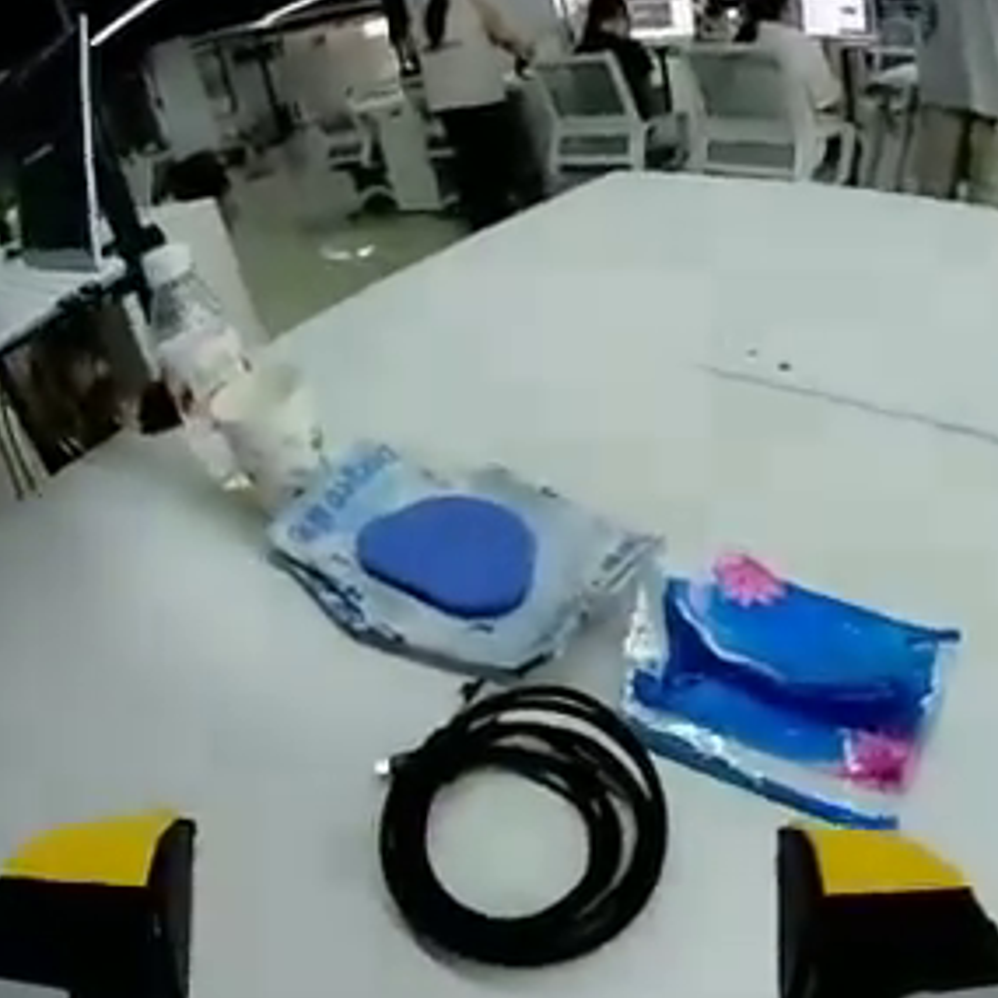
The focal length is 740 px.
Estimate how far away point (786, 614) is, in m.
0.32
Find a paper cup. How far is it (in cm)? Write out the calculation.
Location: (285, 428)
Opposite edges: (236, 455), (312, 411)
Size in pixels = sqrt((312 - 236)^2 + (455 - 411)^2) = 88 px
True size ≈ 5.4 cm
Depth = focal length * true size / size in pixels = 740 * 5.4 / 88 = 45.4 cm
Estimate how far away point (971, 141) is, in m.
2.04
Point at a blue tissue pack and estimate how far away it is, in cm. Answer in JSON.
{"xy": [793, 691], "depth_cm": 27.0}
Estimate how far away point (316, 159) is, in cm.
467.8
